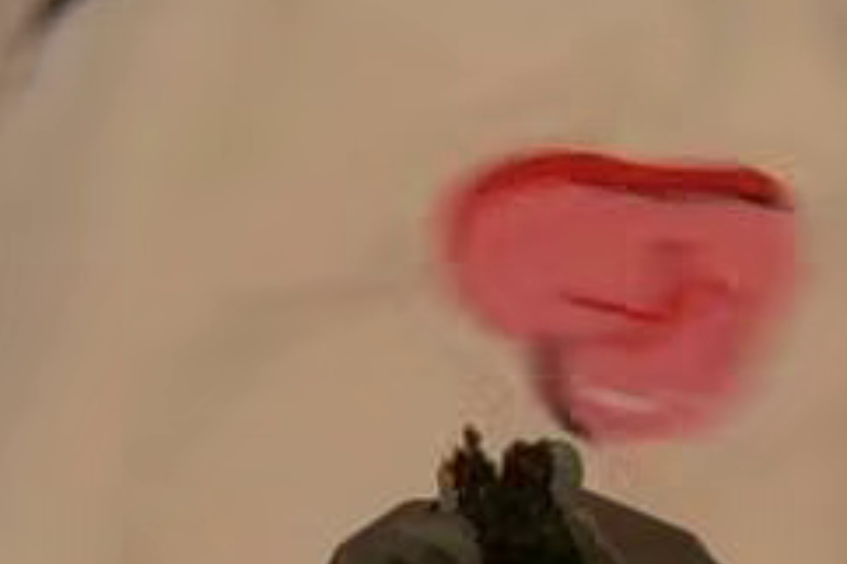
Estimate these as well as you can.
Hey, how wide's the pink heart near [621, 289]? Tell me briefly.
Just about 6.3 cm.
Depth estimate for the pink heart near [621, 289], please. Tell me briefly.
Estimated at 27.0 cm.
